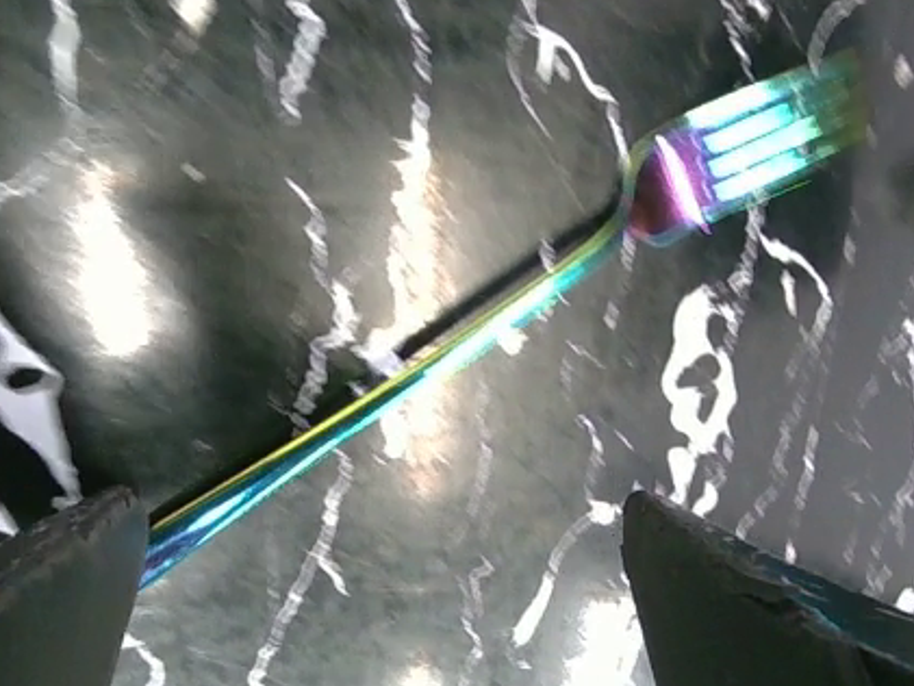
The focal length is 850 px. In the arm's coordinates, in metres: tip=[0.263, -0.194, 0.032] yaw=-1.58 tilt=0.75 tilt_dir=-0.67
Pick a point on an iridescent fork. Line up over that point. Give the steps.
Iridescent fork: at (752, 142)
Going straight down, the gripper lands at: (321, 470)
Offset right in the image ~ 0.109 m
Offset up in the image ~ 0.064 m
Image right, in the arm's axes = (cos(yaw), sin(yaw)) = (cos(-1.58), sin(-1.58)) = (-0.009, -1.000)
Image up, in the arm's axes = (-sin(yaw), cos(yaw)) = (1.000, -0.009)
Move = offset right * image right + offset up * image up = 0.109 * (-0.009, -1.000) + 0.064 * (1.000, -0.009) = (0.063, -0.110) m
Target = tip + move = (0.263, -0.194) + (0.063, -0.110) = (0.326, -0.304) m
Distance to move = sqrt(0.063**2 + (-0.110)**2) = 0.127 m
Lined up already (within 0.02 m)? 0.127 >= 0.02, so no
